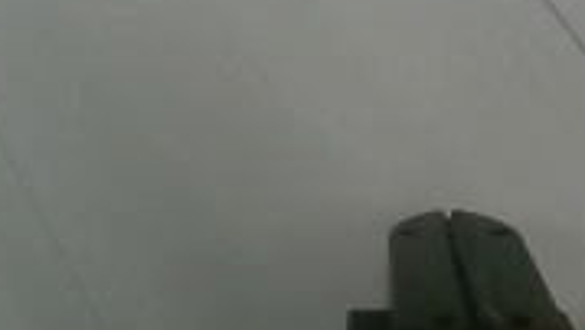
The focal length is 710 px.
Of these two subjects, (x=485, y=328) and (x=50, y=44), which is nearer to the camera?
(x=485, y=328)

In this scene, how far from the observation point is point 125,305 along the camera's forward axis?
123mm

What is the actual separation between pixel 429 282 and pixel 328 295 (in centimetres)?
3.6

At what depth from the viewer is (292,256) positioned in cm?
11.7

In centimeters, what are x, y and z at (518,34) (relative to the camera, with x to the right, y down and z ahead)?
(3.7, -2.1, 11.5)

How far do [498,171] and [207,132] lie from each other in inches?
1.96

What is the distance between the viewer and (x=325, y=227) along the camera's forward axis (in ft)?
0.38

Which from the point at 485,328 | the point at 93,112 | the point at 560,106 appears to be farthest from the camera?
the point at 93,112

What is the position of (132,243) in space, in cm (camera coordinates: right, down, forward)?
(-2.7, 1.4, 12.5)

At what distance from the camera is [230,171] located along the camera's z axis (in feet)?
0.40

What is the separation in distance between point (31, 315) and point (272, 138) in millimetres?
52

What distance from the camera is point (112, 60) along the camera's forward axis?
0.440 ft

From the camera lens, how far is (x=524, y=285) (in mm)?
78

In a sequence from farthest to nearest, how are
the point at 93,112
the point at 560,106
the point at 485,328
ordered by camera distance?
1. the point at 93,112
2. the point at 560,106
3. the point at 485,328

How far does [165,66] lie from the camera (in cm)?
13.1

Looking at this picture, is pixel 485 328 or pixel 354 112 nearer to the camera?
pixel 485 328

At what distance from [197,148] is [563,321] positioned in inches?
2.79

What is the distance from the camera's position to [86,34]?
5.38 inches

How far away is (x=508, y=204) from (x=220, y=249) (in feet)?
0.16

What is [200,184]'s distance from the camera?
0.407ft

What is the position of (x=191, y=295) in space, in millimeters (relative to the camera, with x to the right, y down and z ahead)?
(-17, 22, 120)
